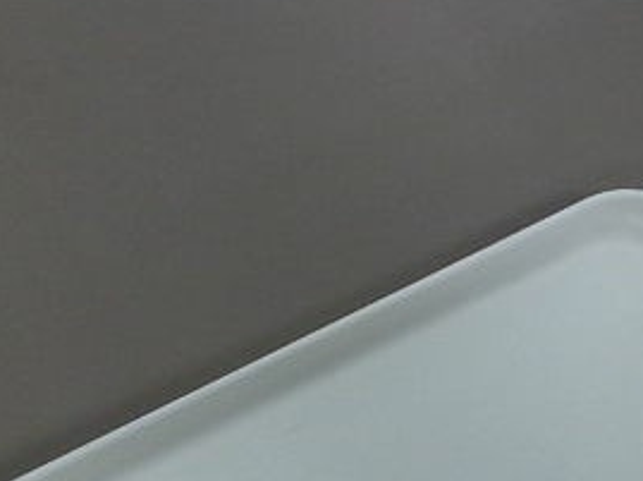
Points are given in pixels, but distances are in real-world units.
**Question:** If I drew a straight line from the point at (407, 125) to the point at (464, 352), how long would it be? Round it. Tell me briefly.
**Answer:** Somewhere around 8 cm.

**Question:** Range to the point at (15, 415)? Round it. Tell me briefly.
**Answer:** Depth: 34 cm.

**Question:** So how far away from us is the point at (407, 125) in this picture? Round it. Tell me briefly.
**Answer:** Somewhere near 37 cm.

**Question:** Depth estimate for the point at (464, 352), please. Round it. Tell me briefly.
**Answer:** Approximately 35 cm.

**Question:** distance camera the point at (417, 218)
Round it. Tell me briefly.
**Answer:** Roughly 36 cm.

